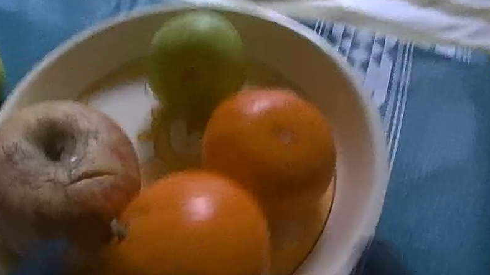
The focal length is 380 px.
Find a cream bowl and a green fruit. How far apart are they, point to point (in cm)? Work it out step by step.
Cream bowl: pixel (363, 161), depth ≈ 15.9 cm
Green fruit: pixel (198, 55), depth ≈ 18.0 cm
Offset in the image plane ≈ 8.8 cm
Depth offset = 18.0 − 15.9 = 2.1 cm
Total distance = √(offset in the image plane² + depth offset²) = √(8.8² + 2.1²) = 9.0 cm
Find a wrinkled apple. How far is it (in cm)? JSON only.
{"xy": [58, 173], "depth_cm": 12.7}
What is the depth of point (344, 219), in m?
0.15
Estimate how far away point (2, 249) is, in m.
0.14
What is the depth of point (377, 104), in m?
0.21
